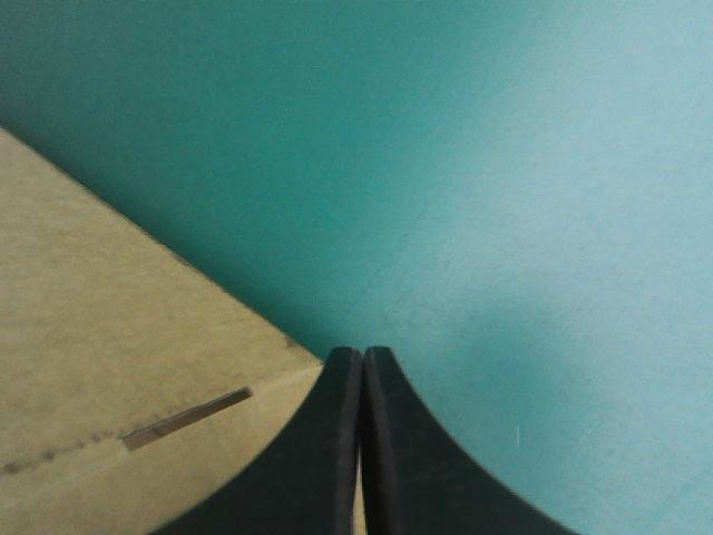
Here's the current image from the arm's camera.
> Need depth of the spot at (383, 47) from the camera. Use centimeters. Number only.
30.8
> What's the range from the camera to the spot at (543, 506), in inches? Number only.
10.1
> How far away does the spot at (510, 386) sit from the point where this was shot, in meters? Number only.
0.267
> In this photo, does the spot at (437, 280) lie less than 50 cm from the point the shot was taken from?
Yes
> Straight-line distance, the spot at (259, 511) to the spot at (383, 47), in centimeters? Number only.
28.3
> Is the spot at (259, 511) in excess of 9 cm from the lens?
No
